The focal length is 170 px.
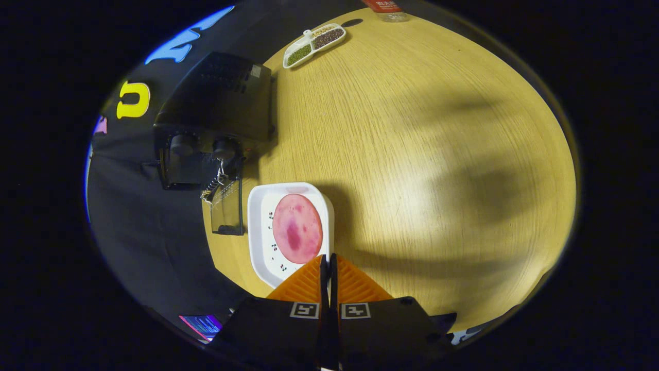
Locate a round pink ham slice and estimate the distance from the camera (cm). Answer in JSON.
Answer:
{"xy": [297, 228], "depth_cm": 16.9}

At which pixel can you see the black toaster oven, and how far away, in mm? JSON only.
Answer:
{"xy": [213, 116], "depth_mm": 152}

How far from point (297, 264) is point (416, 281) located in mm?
132

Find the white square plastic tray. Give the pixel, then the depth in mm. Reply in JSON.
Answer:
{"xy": [258, 226], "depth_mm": 214}

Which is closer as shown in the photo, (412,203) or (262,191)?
(412,203)

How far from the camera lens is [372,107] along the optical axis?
150mm

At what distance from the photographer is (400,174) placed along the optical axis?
133 millimetres

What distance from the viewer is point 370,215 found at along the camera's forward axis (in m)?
0.15

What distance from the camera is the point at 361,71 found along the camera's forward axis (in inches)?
6.35

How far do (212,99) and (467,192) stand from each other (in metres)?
0.31

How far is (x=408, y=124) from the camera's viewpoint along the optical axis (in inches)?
5.01

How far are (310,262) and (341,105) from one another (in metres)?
0.19

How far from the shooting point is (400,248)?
0.425ft

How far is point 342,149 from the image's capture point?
16.7 cm

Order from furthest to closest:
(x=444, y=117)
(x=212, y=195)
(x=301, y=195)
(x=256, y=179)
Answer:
(x=212, y=195)
(x=256, y=179)
(x=301, y=195)
(x=444, y=117)

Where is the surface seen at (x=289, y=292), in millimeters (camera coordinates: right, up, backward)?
(-28, -75, -81)

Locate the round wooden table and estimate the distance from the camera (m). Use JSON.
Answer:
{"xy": [422, 154], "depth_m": 0.121}

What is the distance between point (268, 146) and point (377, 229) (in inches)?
8.96

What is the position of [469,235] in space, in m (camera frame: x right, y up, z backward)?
(0.109, -0.044, -0.095)

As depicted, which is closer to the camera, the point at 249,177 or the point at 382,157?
the point at 382,157

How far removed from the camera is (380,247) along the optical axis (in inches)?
5.53
